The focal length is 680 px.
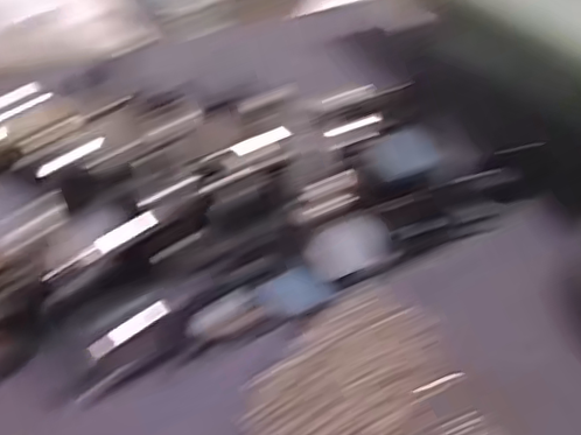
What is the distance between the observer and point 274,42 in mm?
1374

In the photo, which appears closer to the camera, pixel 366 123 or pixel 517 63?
pixel 366 123

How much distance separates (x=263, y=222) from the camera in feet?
2.100

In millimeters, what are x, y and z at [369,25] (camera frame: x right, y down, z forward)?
(143, -338, 1188)

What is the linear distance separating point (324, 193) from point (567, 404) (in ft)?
0.951

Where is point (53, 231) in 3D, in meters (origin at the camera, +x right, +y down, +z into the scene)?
(-0.191, 0.012, 0.590)

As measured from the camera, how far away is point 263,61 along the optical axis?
1.372 meters

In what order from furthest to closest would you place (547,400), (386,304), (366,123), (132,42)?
1. (132,42)
2. (366,123)
3. (386,304)
4. (547,400)

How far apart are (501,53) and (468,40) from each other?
0.066 meters

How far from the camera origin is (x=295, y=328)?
563 mm

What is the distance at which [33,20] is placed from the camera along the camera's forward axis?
2.105 meters

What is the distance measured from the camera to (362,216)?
63.6 centimetres

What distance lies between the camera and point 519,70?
0.958 metres

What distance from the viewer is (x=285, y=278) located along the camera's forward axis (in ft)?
1.997

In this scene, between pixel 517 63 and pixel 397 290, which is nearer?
pixel 397 290

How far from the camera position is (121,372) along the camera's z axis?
21.73 inches

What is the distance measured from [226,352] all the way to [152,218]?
5.31 inches

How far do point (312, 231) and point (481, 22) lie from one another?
537mm

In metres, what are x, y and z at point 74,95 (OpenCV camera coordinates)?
(-0.232, -0.134, 0.789)

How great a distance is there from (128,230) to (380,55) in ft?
2.352

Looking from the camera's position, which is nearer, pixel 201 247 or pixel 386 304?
pixel 386 304

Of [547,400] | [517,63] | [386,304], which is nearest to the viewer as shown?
[547,400]

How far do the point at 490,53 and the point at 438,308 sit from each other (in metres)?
0.560
